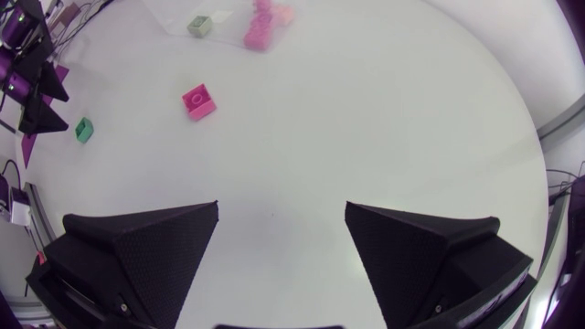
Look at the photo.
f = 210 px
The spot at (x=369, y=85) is 0.0 inches above the table.
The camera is 8.3 inches above the table.
